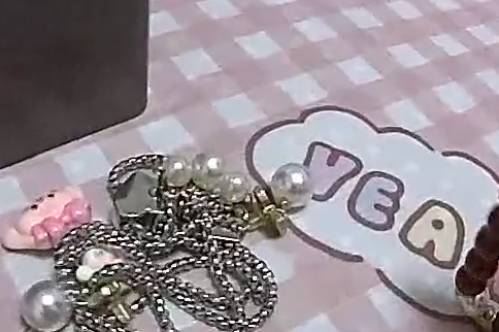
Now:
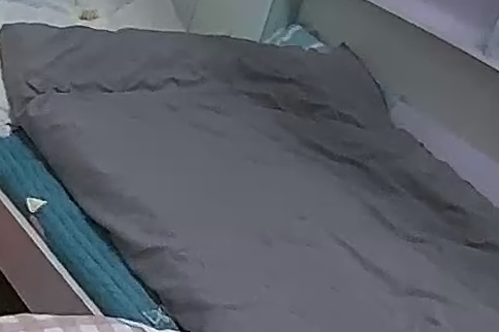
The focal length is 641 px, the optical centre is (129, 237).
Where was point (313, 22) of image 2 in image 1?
out of view
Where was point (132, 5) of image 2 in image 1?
out of view
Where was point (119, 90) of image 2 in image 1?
out of view
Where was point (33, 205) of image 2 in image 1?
out of view
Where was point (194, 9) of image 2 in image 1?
out of view
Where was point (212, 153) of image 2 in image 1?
out of view
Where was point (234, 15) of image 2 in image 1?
out of view
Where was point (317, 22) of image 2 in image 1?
out of view
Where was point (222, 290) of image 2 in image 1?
out of view
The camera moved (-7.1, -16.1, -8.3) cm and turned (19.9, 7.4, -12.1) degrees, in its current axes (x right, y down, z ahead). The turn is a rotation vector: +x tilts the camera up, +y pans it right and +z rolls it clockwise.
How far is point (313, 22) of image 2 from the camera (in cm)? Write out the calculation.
Match in image 1: out of view, so can't triangulate
Depth by eye ≈ 190.6 cm
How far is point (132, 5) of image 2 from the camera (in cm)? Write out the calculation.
Match in image 1: out of view, so can't triangulate
Depth by eye ≈ 157.4 cm
